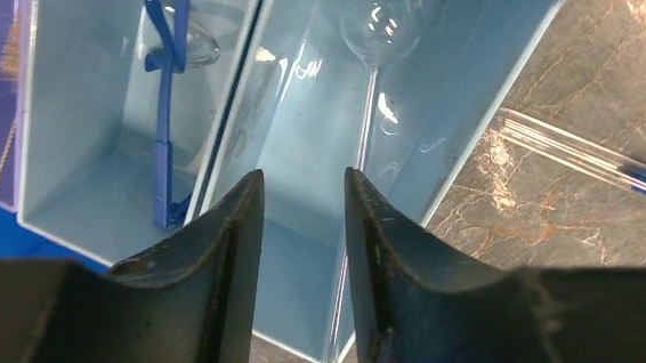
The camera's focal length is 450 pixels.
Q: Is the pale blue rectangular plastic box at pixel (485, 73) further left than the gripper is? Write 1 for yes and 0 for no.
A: 0
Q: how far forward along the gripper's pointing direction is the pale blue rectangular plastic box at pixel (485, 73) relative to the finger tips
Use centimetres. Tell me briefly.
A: 2.1 cm more.
